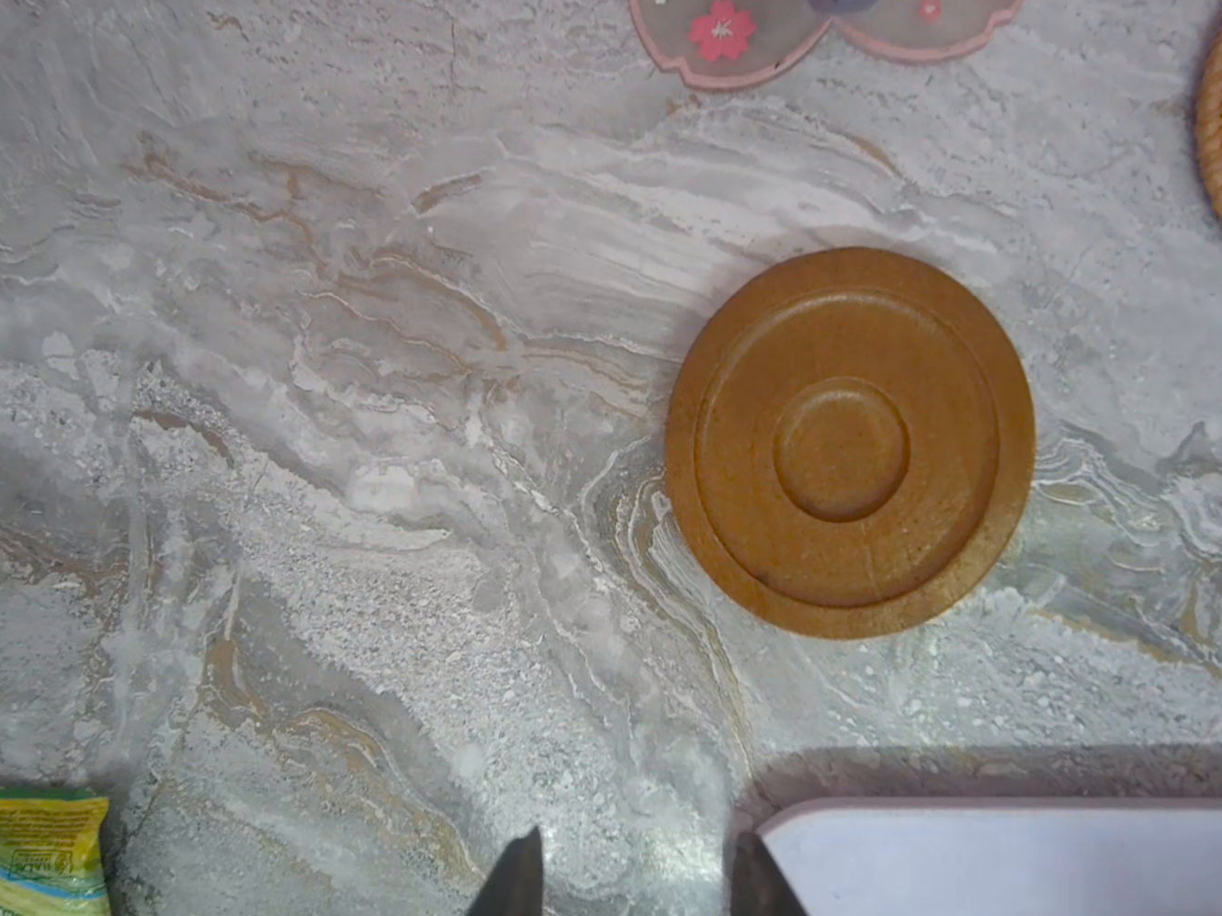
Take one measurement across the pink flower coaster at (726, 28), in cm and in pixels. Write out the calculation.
Real size: about 10.5 cm
Edge pixels: (639, 31), (992, 31)
Apparent size = 992 - 639 = 353 px
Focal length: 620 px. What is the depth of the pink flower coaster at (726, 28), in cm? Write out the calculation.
Distance from the camera = focal length * real size / apparent size = 620 * 10.5 / 353 = 18.4 cm
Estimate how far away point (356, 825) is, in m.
0.220
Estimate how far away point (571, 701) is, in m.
0.210
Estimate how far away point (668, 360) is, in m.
0.200
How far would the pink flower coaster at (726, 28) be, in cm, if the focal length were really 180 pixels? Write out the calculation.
Distance from the camera = focal length * real size / apparent size = 180 * 10.5 / 353 = 5.4 cm
